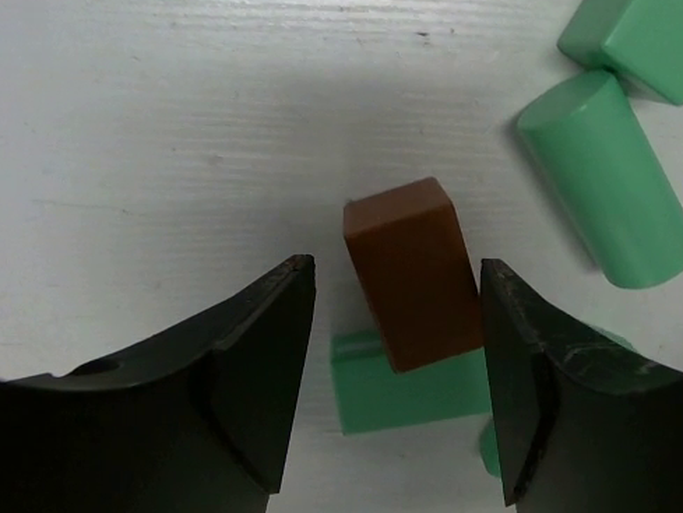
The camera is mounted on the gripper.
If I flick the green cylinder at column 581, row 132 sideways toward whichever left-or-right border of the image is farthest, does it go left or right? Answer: left
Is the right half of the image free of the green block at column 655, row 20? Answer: no
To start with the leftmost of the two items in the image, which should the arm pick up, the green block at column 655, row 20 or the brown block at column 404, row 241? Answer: the brown block
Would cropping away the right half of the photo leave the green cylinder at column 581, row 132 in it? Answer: no
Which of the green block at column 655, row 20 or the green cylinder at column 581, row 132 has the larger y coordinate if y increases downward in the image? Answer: the green cylinder
